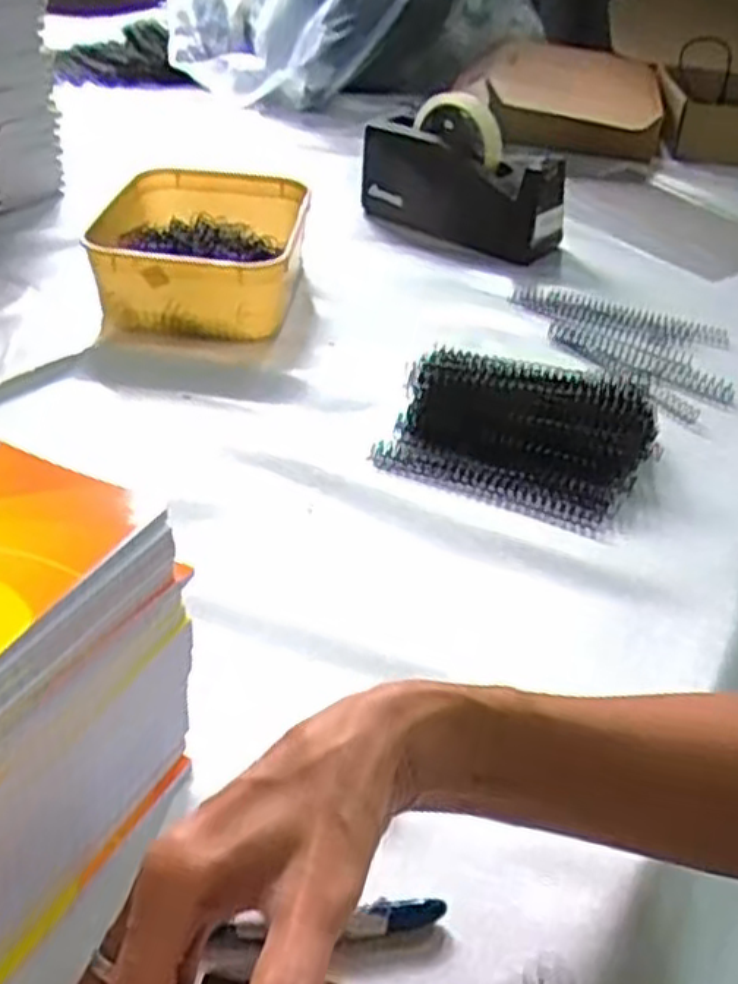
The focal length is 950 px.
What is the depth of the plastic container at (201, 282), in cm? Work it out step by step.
Opposite edges: (82, 241), (302, 241)
Actual span ≈ 18.6 cm
Span in the image = 302 − 82 = 220 px
Distance = focal length × actual span ÷ span in the image = 950 × 18.6 ÷ 220 = 80.3 cm
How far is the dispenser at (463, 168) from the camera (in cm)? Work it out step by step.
Opposite edges: (360, 178), (566, 178)
Actual span ≈ 20.1 cm
Span in the image = 566 − 360 = 206 px
Distance = focal length × actual span ÷ span in the image = 950 × 20.1 ÷ 206 = 92.7 cm
